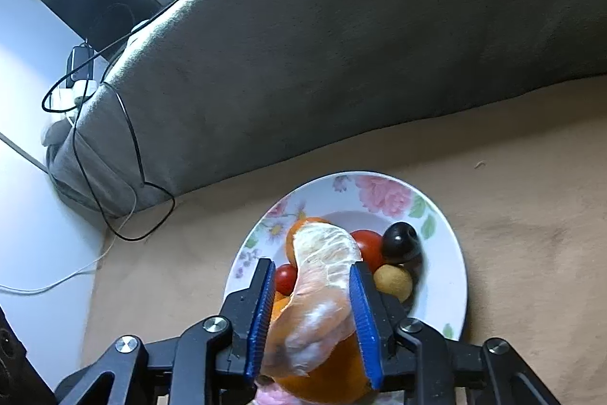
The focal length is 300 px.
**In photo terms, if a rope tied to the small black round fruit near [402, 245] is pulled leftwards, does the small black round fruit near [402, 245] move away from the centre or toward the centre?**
toward the centre

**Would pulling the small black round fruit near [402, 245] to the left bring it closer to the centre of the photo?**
yes

